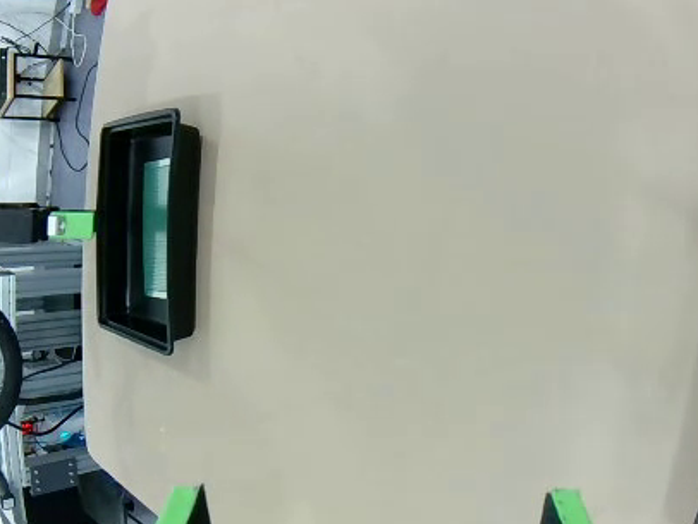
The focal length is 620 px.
**Question:** Give the depth of the spot at x=73, y=95 relative to the camera.
1. 273.1 cm
2. 142.8 cm
3. 522.1 cm
4. 74.7 cm
**Answer:** 1

**Question:** i need the depth for the spot at x=76, y=16
1. 276.6 cm
2. 126.2 cm
**Answer:** 1

**Question:** I'd like the distance from the camera to the spot at x=404, y=28.
1. 47.5 cm
2. 33.8 cm
3. 17.1 cm
4. 24.0 cm
**Answer:** 2

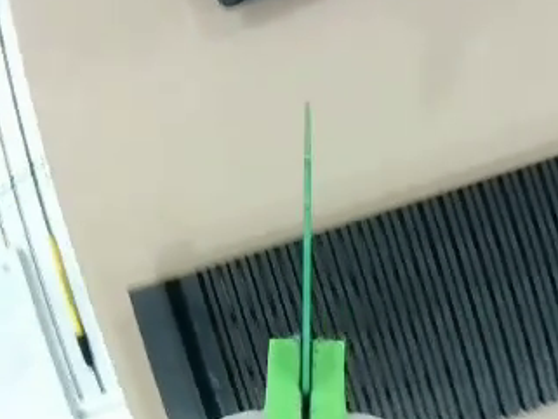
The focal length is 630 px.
**Question:** Give the depth of the spot at x=237, y=119 relative to the camera.
1. 11.4 cm
2. 49.7 cm
3. 23.8 cm
**Answer:** 2

**Question:** i need the depth for the spot at x=388, y=306
1. 13.9 cm
2. 45.1 cm
3. 25.0 cm
**Answer:** 2

**Question:** I'd like the distance from the camera to the spot at x=204, y=282.
1. 82.1 cm
2. 27.4 cm
3. 15.8 cm
4. 47.4 cm
**Answer:** 4

